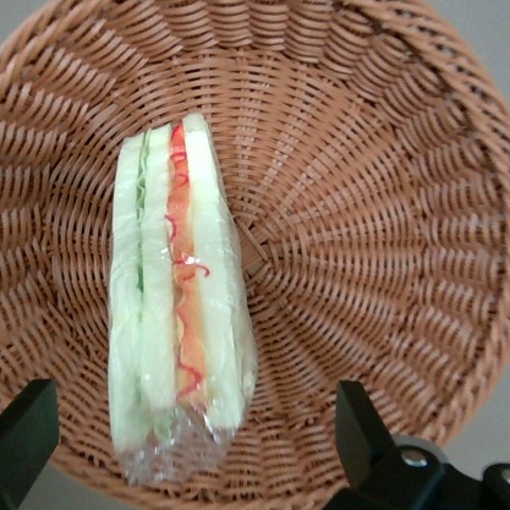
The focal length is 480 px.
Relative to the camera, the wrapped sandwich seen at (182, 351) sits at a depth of 18 cm.
